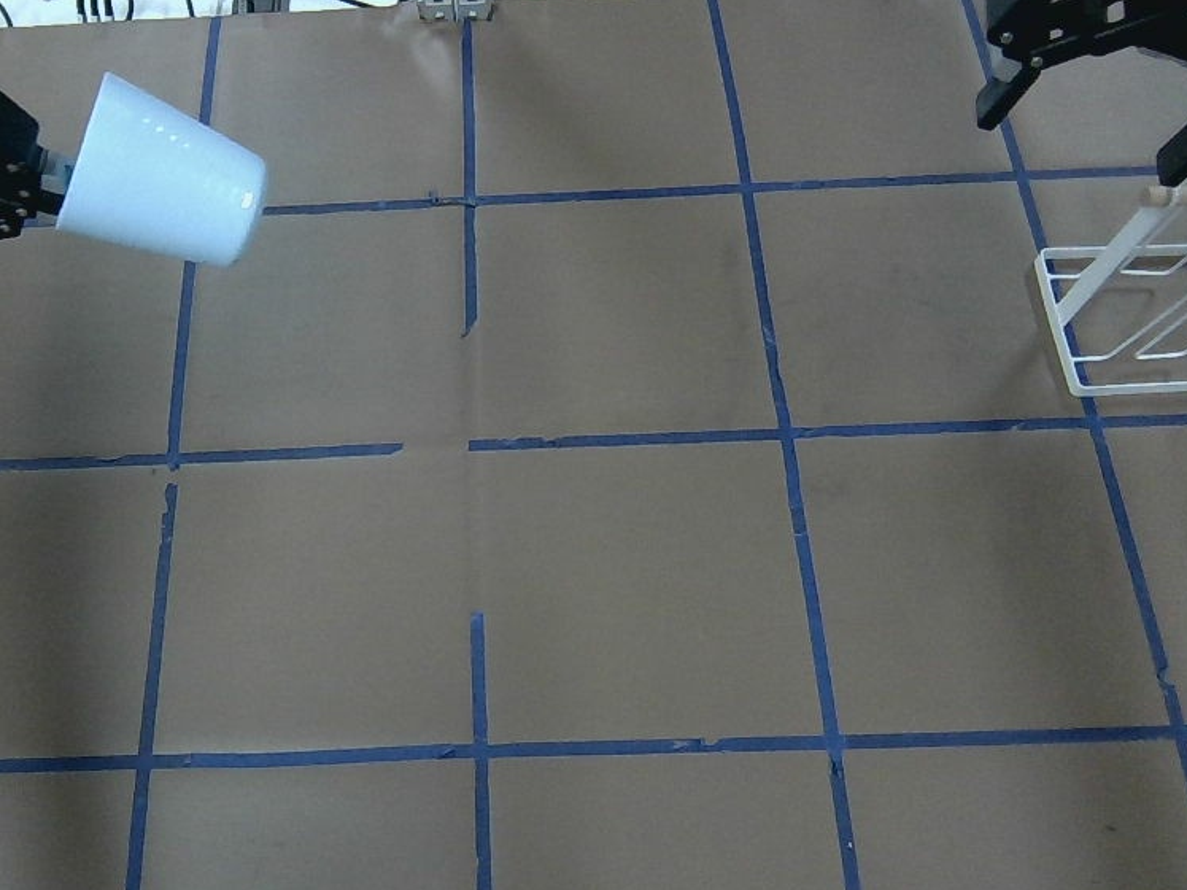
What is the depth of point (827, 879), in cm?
74.0
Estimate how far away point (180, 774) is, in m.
0.79
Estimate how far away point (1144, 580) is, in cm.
81.1
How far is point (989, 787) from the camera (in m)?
0.76
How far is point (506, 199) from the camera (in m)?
0.98
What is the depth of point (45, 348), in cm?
94.2
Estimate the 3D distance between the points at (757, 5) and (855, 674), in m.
0.64
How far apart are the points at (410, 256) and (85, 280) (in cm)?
28.7
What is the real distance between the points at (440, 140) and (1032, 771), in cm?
69.4
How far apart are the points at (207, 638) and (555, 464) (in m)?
0.30
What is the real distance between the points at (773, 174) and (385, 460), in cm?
43.1
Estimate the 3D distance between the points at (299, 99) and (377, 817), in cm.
65.2
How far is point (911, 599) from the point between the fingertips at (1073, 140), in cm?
38.8
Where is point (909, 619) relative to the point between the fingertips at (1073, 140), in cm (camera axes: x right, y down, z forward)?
4.2, 26.4, 28.7
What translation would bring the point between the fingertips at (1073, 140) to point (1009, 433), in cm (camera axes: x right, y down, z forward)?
14.4, 12.7, 34.5
